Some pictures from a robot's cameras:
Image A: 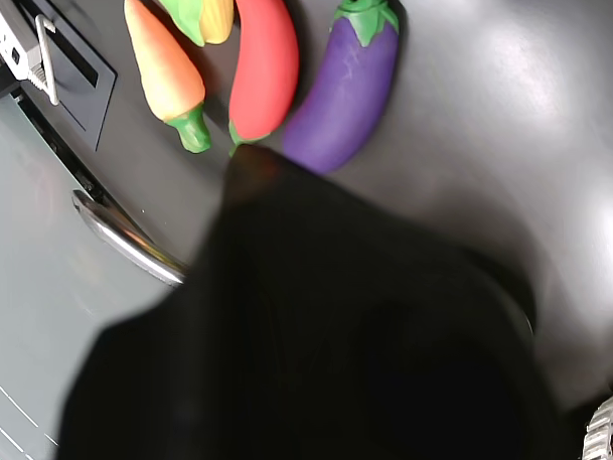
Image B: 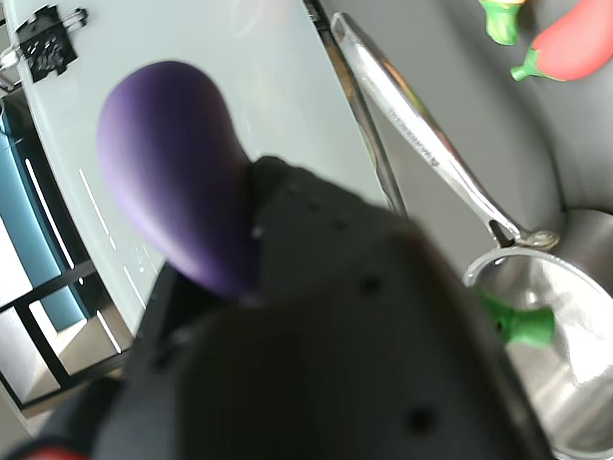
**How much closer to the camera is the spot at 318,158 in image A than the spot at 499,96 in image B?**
6.8 centimeters

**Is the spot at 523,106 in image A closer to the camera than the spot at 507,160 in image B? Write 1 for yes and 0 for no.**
1

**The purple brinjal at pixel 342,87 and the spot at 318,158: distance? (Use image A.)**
5.1 centimeters

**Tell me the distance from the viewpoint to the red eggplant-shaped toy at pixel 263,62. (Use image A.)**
24.6 centimeters

